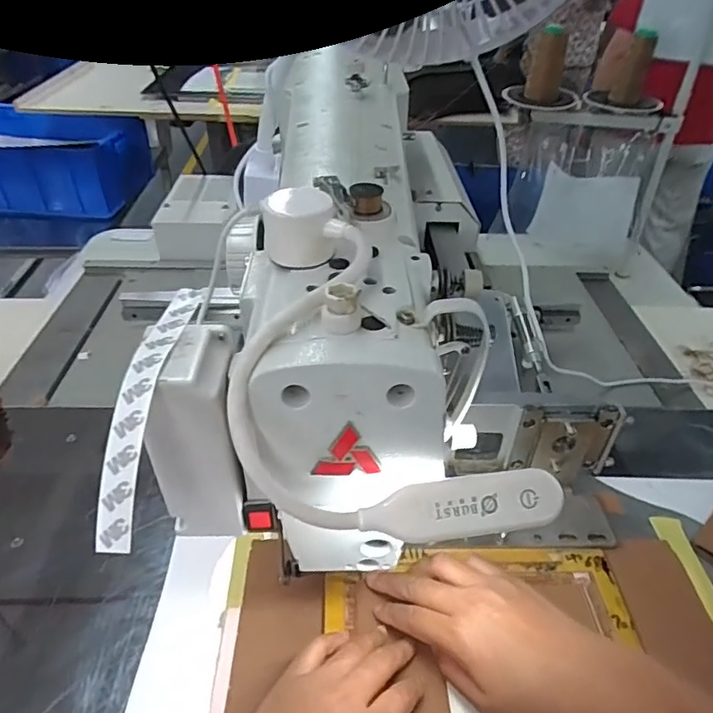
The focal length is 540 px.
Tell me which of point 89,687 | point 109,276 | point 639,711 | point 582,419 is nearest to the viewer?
point 639,711

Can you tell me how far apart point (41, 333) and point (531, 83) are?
2.791ft

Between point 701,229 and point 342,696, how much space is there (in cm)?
268.3

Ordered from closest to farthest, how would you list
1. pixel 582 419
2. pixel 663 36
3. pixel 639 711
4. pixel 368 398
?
pixel 368 398
pixel 639 711
pixel 582 419
pixel 663 36

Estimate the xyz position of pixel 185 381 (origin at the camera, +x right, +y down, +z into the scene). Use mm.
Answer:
(-80, 12, 255)

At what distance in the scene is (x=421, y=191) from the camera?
2.665 feet

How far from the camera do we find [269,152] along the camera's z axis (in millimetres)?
467

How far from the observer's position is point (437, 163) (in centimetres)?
92.3

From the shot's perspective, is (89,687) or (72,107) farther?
(72,107)

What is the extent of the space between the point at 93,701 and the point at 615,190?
1.077m

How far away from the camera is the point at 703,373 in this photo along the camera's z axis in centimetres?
68.2

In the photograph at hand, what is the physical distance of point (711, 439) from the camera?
0.553 meters

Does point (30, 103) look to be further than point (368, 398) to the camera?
Yes

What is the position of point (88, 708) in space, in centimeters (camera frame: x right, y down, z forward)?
(-17.9, 23.5, 36.3)

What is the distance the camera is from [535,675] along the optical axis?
12.56 inches

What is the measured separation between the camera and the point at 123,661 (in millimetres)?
386

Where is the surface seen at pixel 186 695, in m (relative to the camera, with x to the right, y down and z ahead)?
(-0.115, 0.230, 0.369)

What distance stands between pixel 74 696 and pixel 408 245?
0.377 m

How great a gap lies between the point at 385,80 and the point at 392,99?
28mm

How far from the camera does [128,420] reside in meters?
0.243

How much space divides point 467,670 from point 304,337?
24.2 cm

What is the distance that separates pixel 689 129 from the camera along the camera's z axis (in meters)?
1.938
